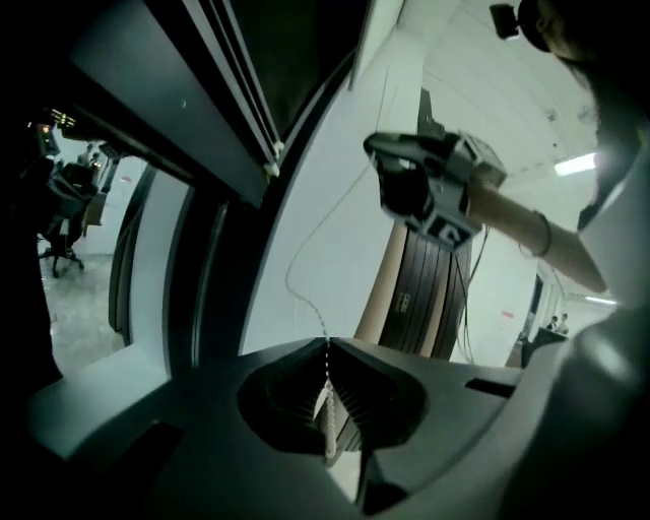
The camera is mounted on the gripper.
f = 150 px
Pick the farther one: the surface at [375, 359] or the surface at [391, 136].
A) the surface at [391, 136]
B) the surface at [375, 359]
A) the surface at [391, 136]
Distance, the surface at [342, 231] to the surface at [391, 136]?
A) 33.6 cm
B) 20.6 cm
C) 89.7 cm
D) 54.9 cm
B) 20.6 cm
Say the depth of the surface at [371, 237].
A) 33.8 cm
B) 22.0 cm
A) 33.8 cm
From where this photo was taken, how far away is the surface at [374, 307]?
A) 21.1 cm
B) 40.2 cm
B) 40.2 cm
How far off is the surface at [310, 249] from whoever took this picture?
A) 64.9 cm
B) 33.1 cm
B) 33.1 cm
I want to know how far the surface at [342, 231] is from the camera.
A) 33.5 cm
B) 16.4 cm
A) 33.5 cm
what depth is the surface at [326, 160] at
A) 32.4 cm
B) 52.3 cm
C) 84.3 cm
A) 32.4 cm
